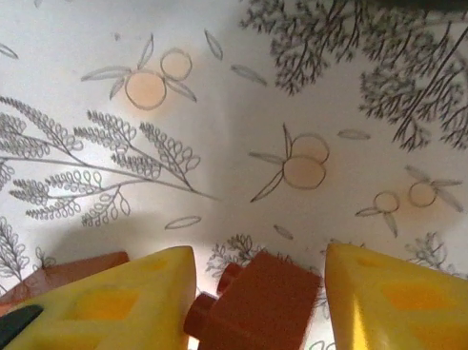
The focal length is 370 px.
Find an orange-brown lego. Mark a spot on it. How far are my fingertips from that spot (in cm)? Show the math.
Where the fingertips would meet: pixel (261, 262), depth ≈ 9.3 cm
Orange-brown lego: pixel (263, 309), depth ≈ 9.4 cm
Forward = object depth - fingertip depth = 9.4 - 9.3 = 0.1 cm
Right of the fingertips ≈ 0.1 cm
Down from the fingertips ≈ 1.2 cm
Total distance = sqrt(forward^2 + right^2 + down^2) = sqrt(0.1^2 + 0.1^2 + 1.2^2) = 1.2 cm
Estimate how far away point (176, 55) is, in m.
0.098
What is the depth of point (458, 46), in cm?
8.8
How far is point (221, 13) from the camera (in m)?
0.095
